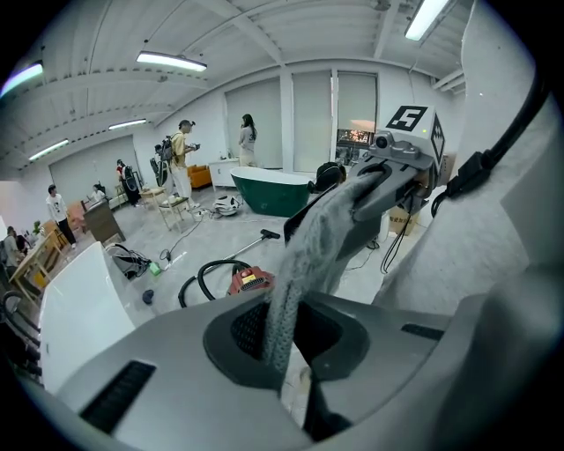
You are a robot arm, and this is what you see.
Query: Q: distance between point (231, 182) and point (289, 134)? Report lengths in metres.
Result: 1.73
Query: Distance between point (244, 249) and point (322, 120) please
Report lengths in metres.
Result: 2.77
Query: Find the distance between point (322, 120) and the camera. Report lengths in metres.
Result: 2.19
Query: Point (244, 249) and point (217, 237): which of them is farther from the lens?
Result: point (217, 237)
